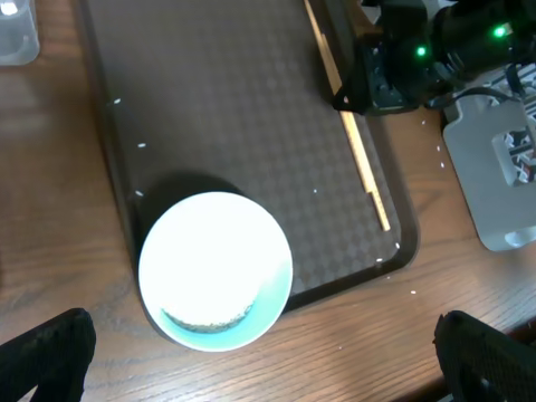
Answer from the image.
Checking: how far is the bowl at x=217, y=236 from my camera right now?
0.314 m
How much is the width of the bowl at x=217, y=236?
0.119 m
